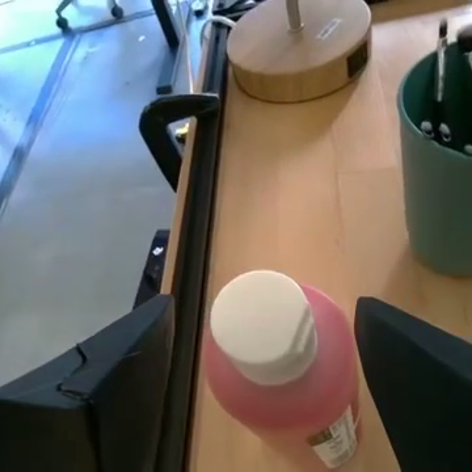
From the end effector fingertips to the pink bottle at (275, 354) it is 0.010 m.
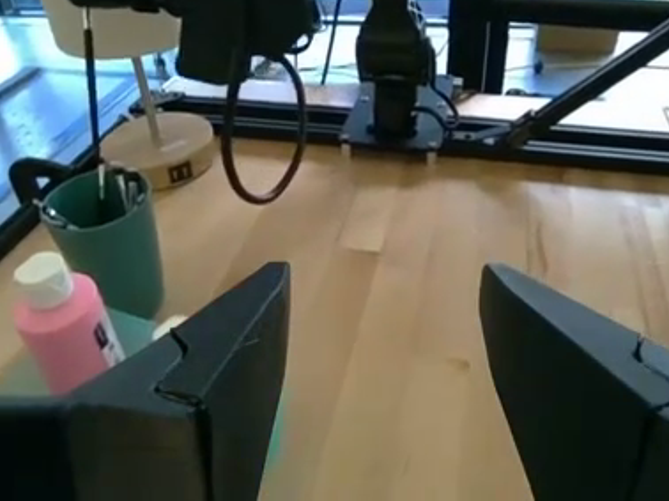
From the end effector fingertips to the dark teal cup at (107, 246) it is 0.379 m.
